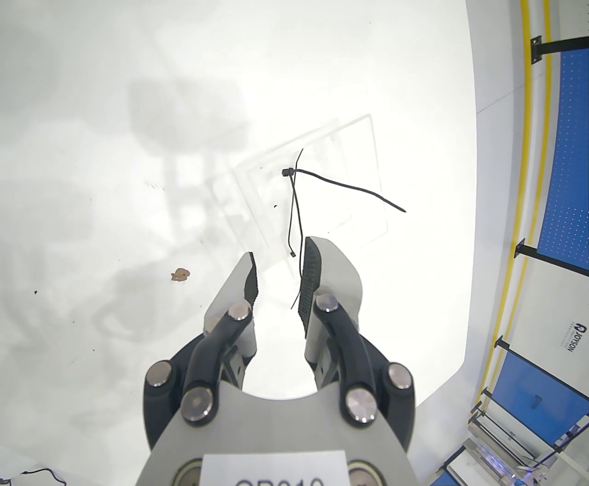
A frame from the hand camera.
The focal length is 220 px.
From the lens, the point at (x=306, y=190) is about 20.3 cm away.
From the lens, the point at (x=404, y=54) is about 19.3 cm away.
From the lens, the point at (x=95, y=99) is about 12.7 cm away.
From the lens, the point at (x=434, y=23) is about 19.4 cm away.
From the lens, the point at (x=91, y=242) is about 15.3 cm away.
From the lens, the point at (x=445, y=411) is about 249.0 cm away.
